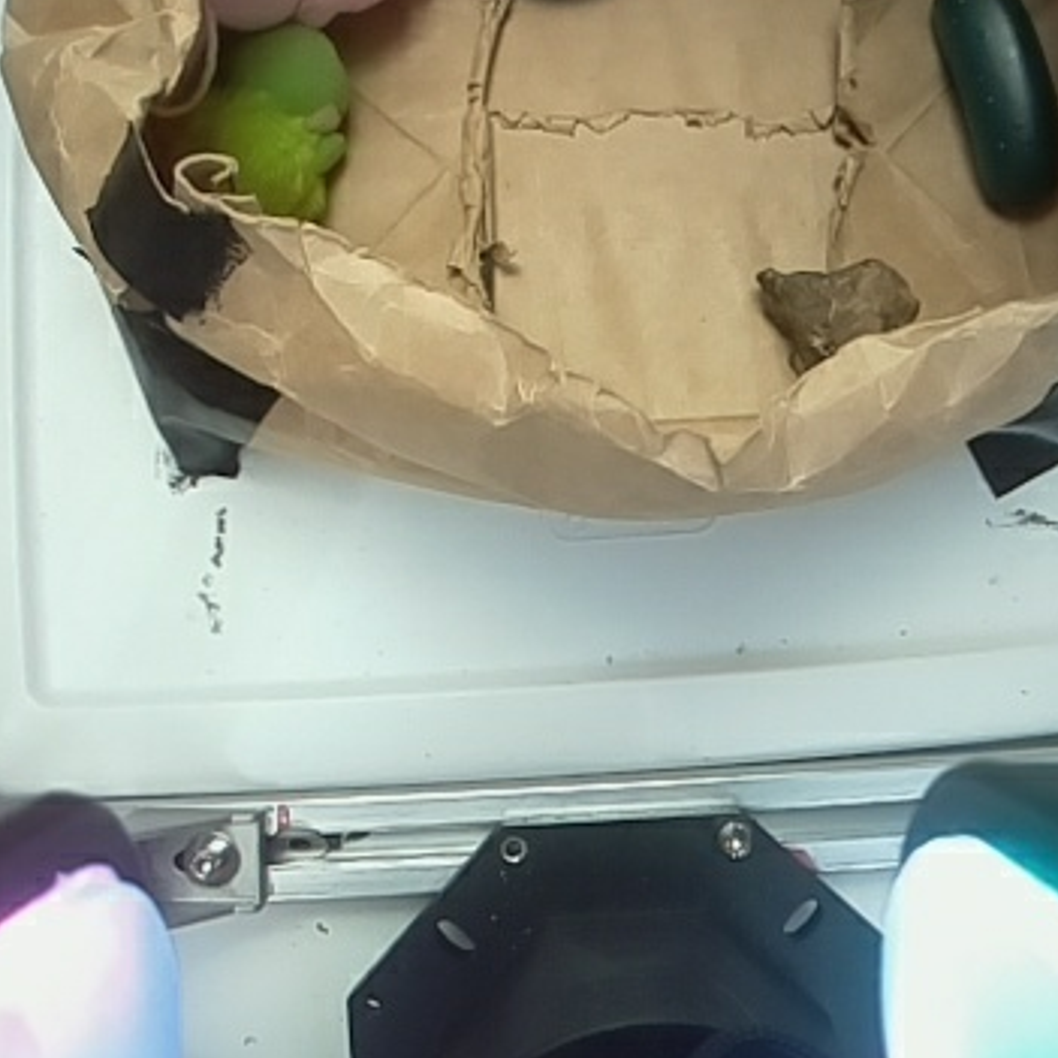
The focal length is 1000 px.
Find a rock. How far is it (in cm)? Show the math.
Pixel: (836, 305)
Edge pixels: (774, 324), (892, 271)
Size in pixels = sqrt((892 - 774)**2 + (324 - 271)**2) = 129 px
Physical size ~ 3.4 cm
Distance = focal length * physical size / size in pixels = 1000 * 3.4 / 129 = 26.4 cm
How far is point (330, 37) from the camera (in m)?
0.305
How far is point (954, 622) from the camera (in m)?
0.289
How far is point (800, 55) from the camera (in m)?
0.298
